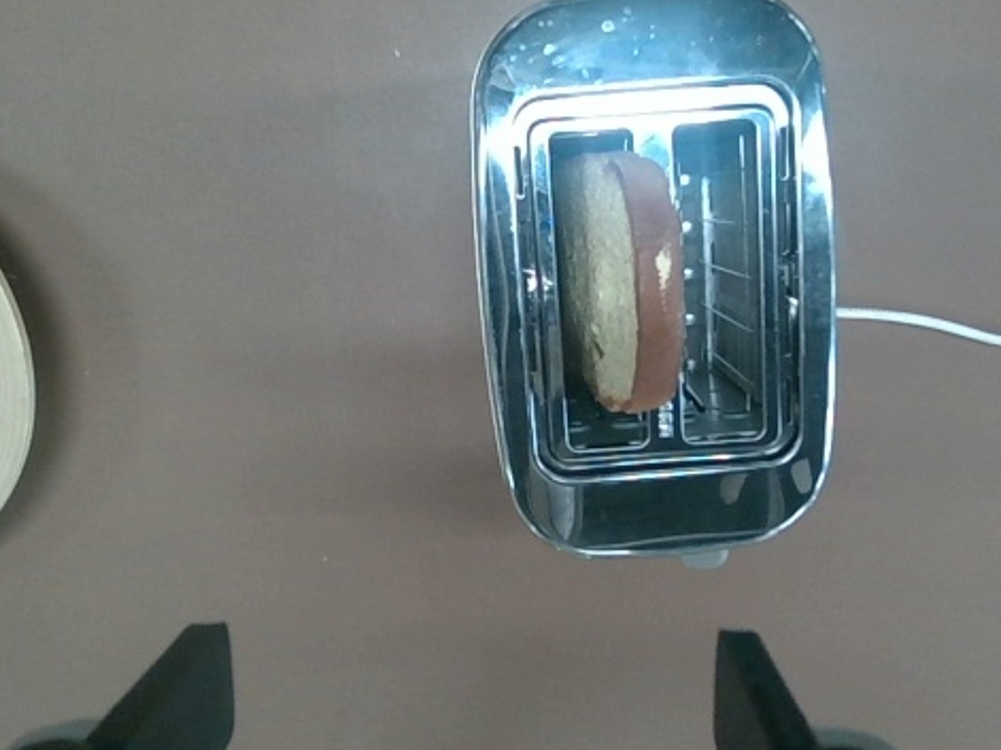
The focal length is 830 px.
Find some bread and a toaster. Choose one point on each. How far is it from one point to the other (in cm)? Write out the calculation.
Bread: pixel (619, 228), depth ≈ 31.5 cm
Toaster: pixel (698, 79), depth ≈ 34.0 cm
Difference across the image ≈ 7.4 cm
Depth difference = 34.0 - 31.5 = 2.5 cm
Straight-line distance = √(difference across the image² + depth difference²) = √(7.4² + 2.5²) = 7.8 cm
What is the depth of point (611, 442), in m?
0.378
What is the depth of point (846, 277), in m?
0.538
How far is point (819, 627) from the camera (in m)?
0.580
